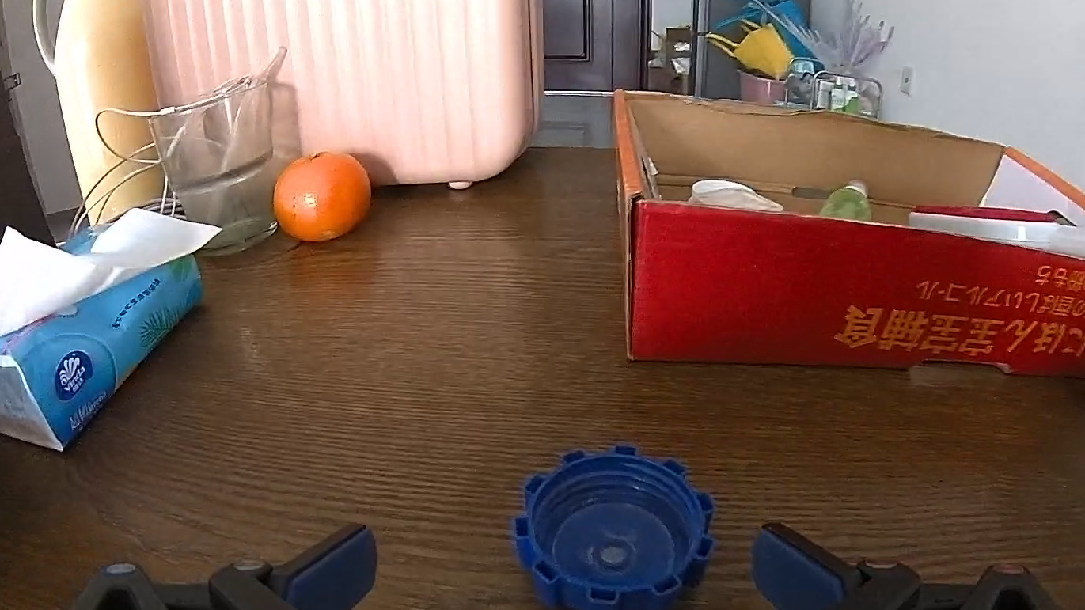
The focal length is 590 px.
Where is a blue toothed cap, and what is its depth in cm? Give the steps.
Location: (610, 536)
Edge pixels: (524, 506), (705, 567)
Size in the image = √((705 − 524)² + (567 − 506)²) = 191 px
Actual size ≈ 5.2 cm
Depth = focal length × actual size / size in the image = 590 × 5.2 / 191 = 16.1 cm
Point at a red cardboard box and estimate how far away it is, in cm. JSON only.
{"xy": [725, 286], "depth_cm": 21.5}
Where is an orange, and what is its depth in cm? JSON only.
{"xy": [324, 190], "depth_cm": 32.6}
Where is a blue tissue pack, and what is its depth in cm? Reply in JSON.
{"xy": [104, 329], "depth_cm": 21.5}
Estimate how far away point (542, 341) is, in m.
0.258
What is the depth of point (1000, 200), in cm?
36.6
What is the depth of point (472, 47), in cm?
33.4
